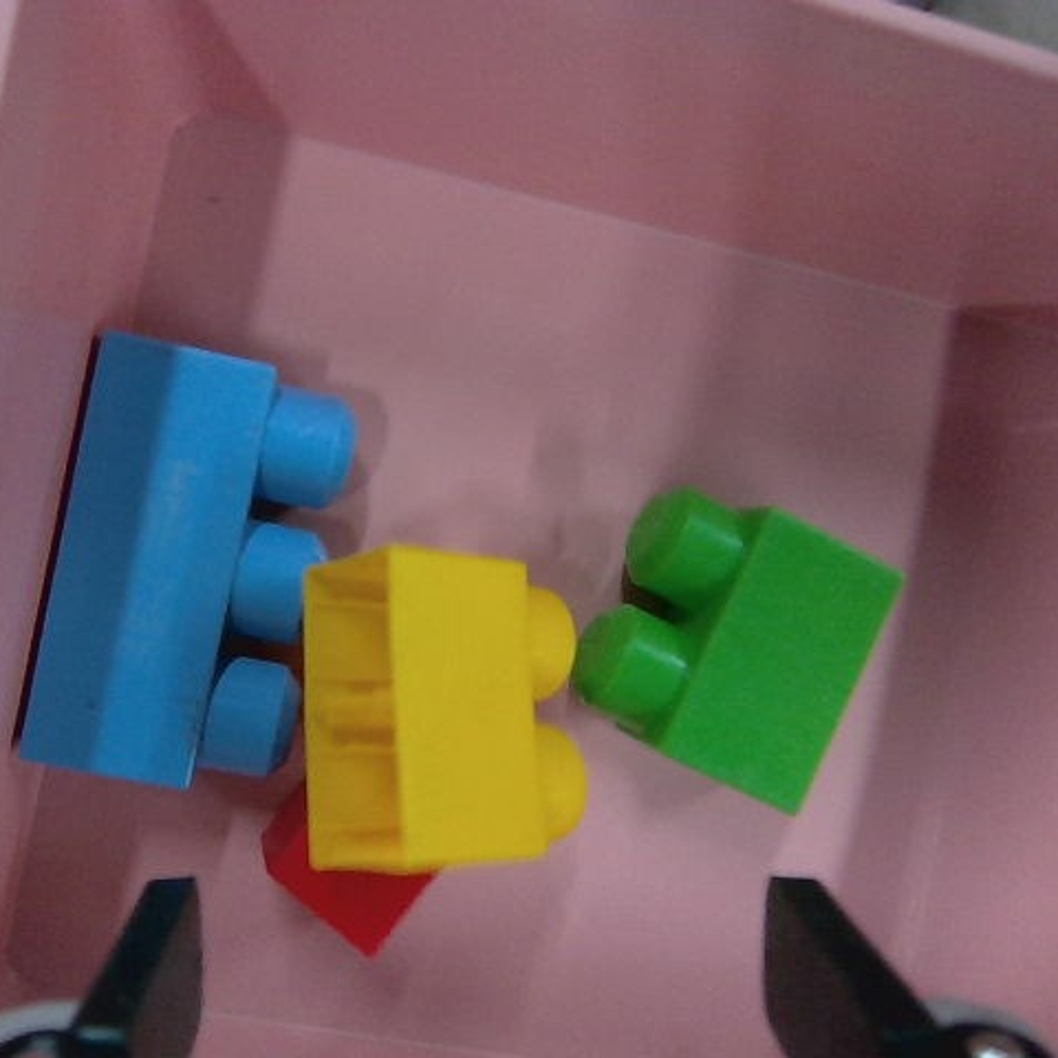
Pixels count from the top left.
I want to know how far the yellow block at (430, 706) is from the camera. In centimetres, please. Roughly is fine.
The yellow block at (430, 706) sits about 18 cm away.
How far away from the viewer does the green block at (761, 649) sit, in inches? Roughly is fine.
Around 9 in.
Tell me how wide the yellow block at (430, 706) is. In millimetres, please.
The yellow block at (430, 706): about 43 mm.
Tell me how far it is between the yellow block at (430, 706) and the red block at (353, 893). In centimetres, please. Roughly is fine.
Estimated: 8 cm.
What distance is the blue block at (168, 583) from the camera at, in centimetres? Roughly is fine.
The depth is 22 cm.
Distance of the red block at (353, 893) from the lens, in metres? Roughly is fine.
Roughly 0.23 m.
